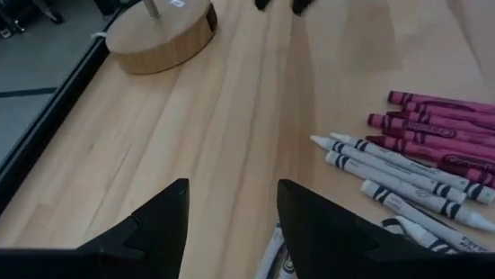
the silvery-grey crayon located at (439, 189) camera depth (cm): 16.2
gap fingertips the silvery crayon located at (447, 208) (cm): 12.8
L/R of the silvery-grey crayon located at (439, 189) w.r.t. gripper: right
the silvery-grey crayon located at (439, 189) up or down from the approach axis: down
